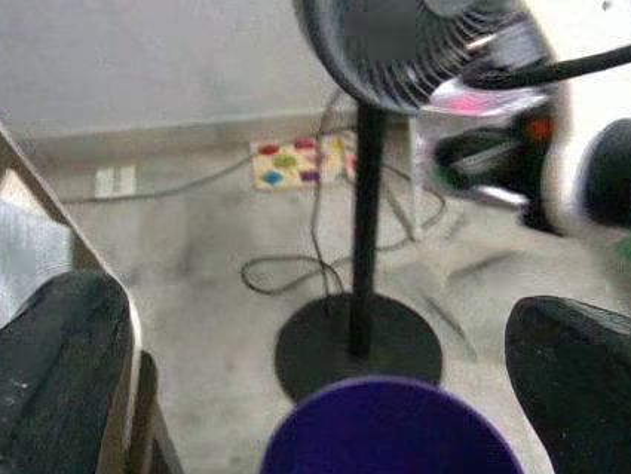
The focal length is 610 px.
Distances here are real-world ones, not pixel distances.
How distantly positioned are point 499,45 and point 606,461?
21.7 cm

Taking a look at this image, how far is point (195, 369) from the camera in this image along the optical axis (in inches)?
39.51

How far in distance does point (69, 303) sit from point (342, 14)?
50.5 cm

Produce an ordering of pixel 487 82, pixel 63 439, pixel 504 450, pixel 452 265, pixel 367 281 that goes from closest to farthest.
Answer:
1. pixel 63 439
2. pixel 487 82
3. pixel 504 450
4. pixel 367 281
5. pixel 452 265

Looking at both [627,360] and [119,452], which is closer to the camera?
[627,360]

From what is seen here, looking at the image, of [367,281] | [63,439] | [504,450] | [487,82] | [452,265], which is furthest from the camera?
[452,265]

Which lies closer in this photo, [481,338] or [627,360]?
[627,360]

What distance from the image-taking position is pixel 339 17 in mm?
539

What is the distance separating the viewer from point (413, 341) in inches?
40.65

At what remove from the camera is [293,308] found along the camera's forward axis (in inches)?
43.61

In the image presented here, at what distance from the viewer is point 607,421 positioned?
0.249 ft

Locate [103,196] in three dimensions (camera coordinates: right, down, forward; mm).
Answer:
(-474, -89, 1324)

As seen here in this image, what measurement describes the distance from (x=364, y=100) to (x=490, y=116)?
332 millimetres

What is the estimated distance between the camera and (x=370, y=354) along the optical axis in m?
1.008

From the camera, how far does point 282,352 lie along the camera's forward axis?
101.1cm

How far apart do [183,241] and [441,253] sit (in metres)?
0.523

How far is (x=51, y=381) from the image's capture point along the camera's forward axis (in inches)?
2.57

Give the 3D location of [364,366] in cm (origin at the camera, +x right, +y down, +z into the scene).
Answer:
(7.9, 21.3, 99.0)

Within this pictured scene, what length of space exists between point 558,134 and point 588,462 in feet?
0.638

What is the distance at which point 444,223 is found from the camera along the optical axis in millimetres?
1286

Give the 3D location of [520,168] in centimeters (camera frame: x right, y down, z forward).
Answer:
(8.8, -2.9, 27.0)

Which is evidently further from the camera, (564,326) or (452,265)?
(452,265)

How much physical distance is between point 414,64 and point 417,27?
0.111ft
